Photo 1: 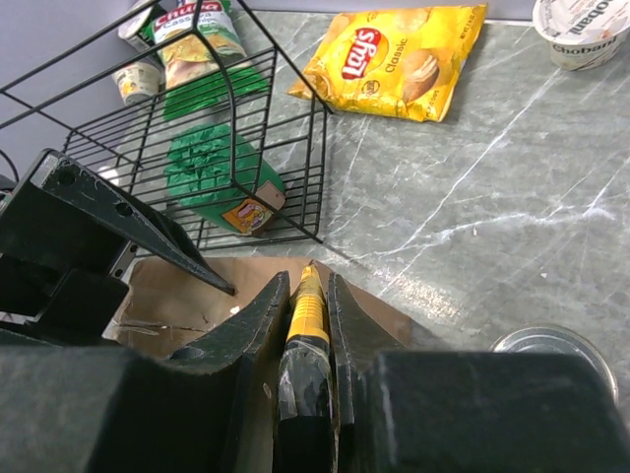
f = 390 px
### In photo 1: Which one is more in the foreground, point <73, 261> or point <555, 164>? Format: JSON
{"value": "point <73, 261>"}

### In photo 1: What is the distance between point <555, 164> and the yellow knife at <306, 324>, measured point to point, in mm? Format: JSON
{"value_mm": 388}

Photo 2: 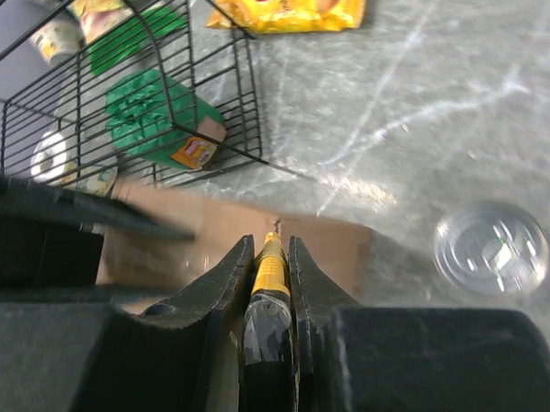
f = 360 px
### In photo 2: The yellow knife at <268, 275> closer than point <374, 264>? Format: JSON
{"value": true}

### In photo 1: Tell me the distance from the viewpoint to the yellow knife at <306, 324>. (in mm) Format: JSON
{"value_mm": 96}

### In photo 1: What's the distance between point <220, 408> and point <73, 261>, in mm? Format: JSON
{"value_mm": 233}

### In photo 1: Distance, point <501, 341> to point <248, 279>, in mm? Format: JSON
{"value_mm": 177}

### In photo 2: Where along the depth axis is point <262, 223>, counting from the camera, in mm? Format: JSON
{"value_mm": 226}

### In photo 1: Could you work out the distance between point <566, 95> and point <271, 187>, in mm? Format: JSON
{"value_mm": 346}

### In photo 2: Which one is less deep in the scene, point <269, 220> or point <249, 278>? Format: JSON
{"value": "point <249, 278>"}

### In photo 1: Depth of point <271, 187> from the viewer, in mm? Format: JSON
{"value_mm": 493}

